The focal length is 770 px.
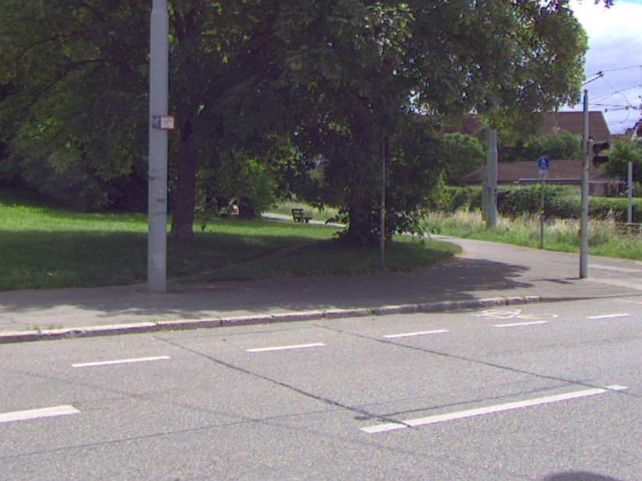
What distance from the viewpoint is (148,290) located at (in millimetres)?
11426

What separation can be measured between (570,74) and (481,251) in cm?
501

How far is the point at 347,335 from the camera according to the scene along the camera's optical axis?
9.36 meters

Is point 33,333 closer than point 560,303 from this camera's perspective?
Yes

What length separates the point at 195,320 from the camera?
9768 millimetres

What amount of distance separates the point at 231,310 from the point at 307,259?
601 centimetres

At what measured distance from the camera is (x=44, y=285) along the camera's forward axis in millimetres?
11640

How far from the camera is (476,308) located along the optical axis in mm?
11859

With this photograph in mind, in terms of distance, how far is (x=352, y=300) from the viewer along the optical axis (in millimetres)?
11702

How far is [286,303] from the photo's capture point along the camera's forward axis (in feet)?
36.2

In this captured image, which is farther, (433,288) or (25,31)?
(25,31)

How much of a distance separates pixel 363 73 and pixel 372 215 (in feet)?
19.7

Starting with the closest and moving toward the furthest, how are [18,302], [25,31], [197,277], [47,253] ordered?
[18,302] < [197,277] < [47,253] < [25,31]

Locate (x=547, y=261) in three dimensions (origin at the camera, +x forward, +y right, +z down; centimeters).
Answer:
(1961, 538, 47)

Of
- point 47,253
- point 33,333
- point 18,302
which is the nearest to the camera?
point 33,333

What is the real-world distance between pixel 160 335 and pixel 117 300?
211cm

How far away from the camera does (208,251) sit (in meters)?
16.6

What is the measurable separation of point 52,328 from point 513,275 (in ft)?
33.2

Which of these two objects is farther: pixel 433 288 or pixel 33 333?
pixel 433 288

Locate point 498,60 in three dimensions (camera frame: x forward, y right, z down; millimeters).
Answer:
(15006, 3295, -3282)

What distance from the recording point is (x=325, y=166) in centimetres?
1593

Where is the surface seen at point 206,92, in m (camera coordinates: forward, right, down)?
(14.59, -2.24, -2.76)

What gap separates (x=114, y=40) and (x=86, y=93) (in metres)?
2.17
